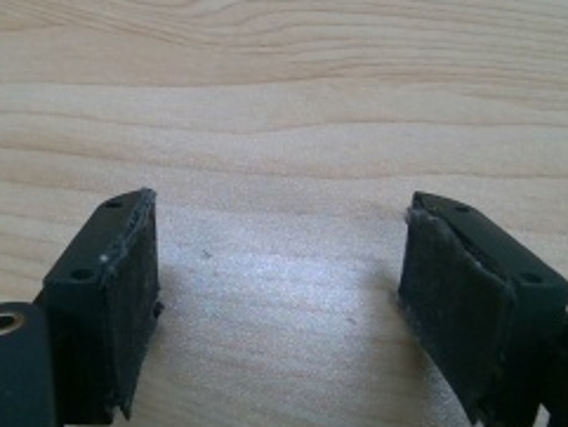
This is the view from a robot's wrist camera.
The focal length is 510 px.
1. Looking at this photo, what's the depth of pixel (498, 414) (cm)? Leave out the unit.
7.4
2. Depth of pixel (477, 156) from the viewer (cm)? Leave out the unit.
13.3
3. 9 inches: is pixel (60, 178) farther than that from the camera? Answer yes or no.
no
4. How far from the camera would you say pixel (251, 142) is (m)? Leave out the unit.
0.129
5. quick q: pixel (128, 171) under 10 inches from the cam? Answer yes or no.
yes
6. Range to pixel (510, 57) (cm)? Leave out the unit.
15.1
